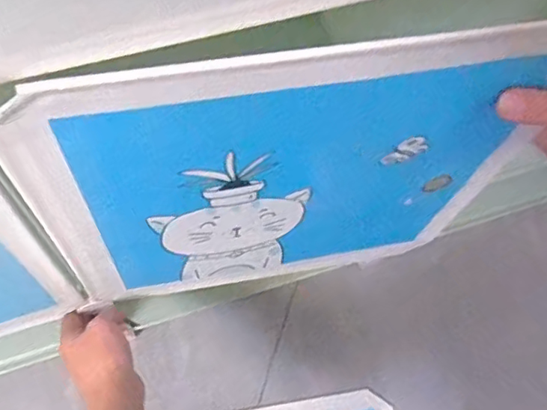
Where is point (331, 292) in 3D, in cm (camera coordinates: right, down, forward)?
(8.0, 12.4, 79.4)

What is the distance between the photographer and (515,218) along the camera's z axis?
0.847m

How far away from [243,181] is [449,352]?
526 millimetres

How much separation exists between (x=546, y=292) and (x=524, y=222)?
11.5 centimetres

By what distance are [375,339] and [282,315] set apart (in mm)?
131

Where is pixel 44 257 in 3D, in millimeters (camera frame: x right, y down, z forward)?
(-175, 40, 425)

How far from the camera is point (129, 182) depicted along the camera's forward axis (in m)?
0.350

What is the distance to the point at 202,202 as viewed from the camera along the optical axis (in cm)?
39.7

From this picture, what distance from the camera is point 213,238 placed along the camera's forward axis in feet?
1.511

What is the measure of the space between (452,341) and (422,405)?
0.103 m

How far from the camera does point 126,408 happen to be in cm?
44.9

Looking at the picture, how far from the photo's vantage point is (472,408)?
74.5 centimetres

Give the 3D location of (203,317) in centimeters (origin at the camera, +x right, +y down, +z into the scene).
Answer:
(-9.4, 15.2, 75.4)

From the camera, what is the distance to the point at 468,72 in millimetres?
337

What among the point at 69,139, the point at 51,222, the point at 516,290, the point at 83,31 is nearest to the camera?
the point at 83,31

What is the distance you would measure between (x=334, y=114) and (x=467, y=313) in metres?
0.567

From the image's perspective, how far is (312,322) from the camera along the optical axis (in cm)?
77.8

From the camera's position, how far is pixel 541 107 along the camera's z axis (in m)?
0.352

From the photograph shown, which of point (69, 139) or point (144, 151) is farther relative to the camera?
point (144, 151)

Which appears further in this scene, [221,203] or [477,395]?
[477,395]

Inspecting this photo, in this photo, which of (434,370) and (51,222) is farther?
(434,370)

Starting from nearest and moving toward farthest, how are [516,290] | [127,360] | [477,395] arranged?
1. [127,360]
2. [477,395]
3. [516,290]

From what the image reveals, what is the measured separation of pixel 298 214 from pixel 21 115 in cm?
24.0
